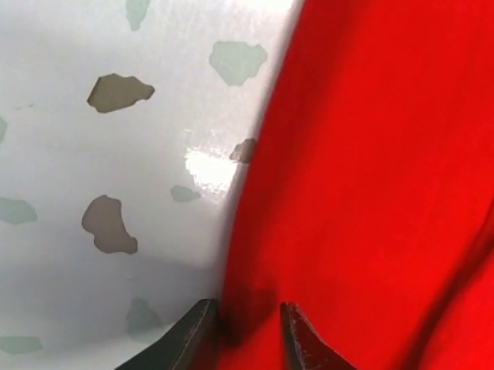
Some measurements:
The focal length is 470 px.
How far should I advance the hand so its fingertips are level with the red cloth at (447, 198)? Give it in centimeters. 4.2 centimeters
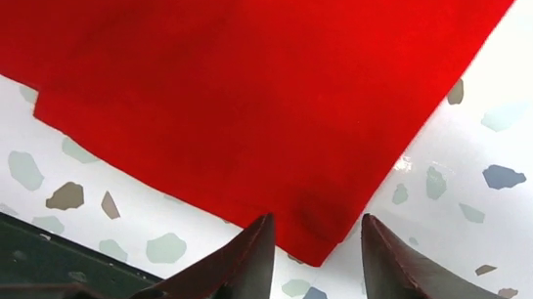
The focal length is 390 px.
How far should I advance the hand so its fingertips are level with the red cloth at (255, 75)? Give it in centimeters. 4.7 centimeters
